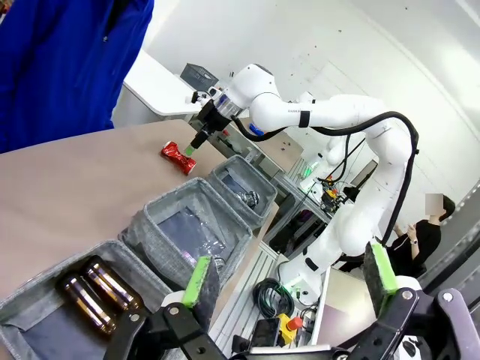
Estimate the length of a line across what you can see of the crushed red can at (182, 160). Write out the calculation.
Real span ≈ 12.0 cm
Opposite edges: (164, 146), (192, 168)
Span in pixels = √((192 - 164)² + (168 - 146)²) = 36 px
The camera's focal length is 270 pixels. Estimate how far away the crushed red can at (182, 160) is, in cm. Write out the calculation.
Distance = focal length × real span / span in pixels = 270 × 12.0 / 36 = 90.0 cm
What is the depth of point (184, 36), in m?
2.083
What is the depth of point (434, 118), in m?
2.512
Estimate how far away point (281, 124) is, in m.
0.674
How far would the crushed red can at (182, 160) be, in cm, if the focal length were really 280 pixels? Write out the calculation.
Distance = focal length × real span / span in pixels = 280 × 12.0 / 36 = 93.3 cm
